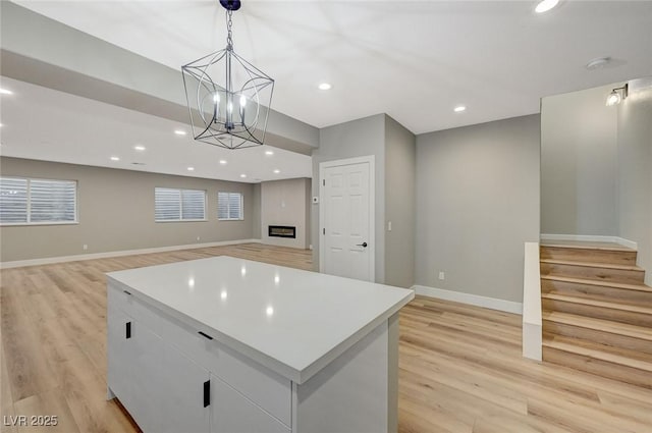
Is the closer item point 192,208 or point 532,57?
point 532,57

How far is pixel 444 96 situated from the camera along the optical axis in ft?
9.46

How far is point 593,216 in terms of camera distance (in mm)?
4180

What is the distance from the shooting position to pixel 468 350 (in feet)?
8.59

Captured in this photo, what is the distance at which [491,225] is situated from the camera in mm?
3750

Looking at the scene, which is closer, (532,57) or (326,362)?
(326,362)

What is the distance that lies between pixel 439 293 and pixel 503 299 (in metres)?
0.83

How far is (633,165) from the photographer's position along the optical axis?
332 centimetres

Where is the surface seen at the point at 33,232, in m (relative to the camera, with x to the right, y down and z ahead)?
(-7.05, 0.39, 6.44)

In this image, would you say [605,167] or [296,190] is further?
[296,190]

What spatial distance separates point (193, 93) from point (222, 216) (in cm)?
857

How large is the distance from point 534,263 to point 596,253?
90 centimetres

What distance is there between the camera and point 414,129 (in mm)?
4086

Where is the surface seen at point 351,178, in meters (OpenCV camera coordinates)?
(0.36, -0.52, 3.66)

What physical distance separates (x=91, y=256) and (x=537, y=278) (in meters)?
9.78

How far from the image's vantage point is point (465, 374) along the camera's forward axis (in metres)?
2.25

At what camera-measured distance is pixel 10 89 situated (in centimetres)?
271

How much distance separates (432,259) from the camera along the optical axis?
4.21 meters

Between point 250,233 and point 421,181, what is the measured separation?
8625mm

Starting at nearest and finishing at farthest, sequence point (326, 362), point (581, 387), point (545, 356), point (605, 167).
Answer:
point (326, 362) → point (581, 387) → point (545, 356) → point (605, 167)

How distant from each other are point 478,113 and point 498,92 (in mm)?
626

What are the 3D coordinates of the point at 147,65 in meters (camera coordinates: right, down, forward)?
(-1.47, -1.24, 2.20)

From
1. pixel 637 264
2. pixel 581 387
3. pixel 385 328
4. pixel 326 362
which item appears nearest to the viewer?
pixel 326 362
